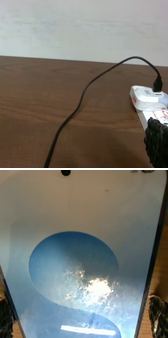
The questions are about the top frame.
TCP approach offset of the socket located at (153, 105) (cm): 19.5
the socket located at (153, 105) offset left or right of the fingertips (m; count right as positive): +0.176
